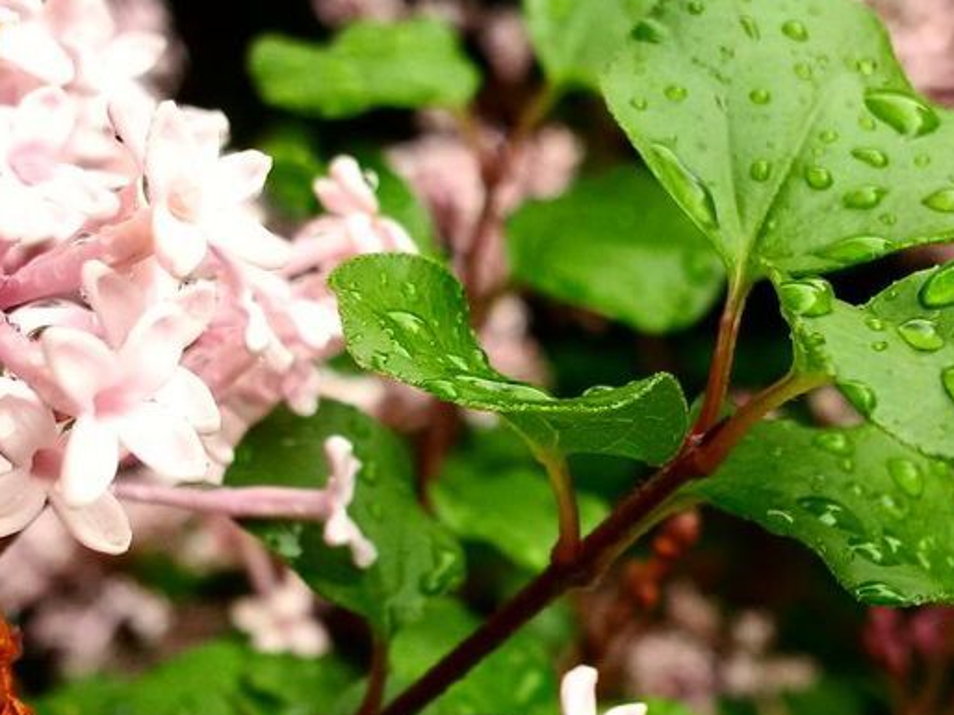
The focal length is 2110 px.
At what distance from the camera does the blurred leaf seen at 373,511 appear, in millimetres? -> The camera is 181 mm from the blurred leaf seen at 373,511.
